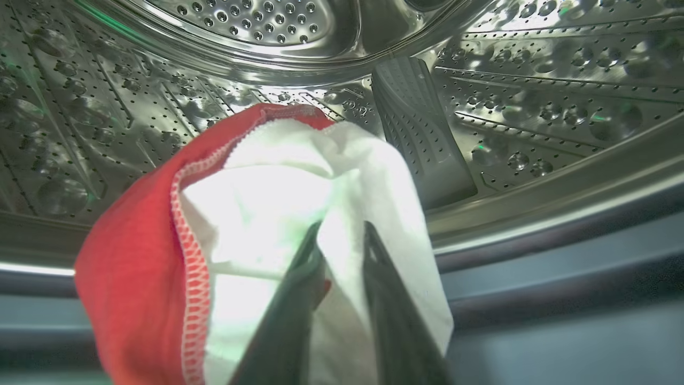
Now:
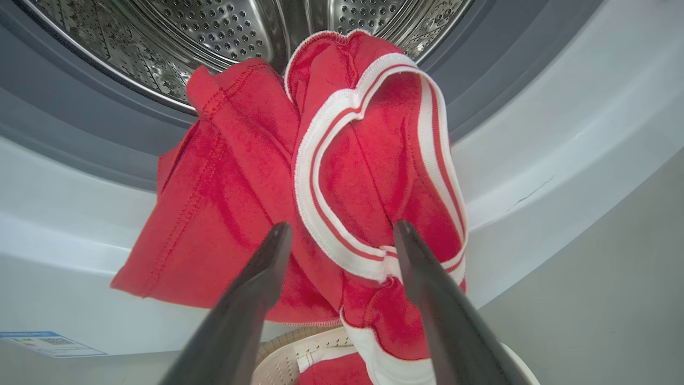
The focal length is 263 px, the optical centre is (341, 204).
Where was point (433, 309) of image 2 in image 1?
on the gripper
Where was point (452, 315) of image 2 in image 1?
on the gripper
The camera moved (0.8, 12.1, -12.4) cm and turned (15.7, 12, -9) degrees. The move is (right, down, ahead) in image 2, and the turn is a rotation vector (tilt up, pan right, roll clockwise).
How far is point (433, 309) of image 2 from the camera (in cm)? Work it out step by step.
In image 1: it moves with the camera, so can't triangulate
Depth ~ 7.1 cm
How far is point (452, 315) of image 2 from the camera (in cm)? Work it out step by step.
In image 1: it moves with the camera, so can't triangulate
Depth ~ 6.6 cm
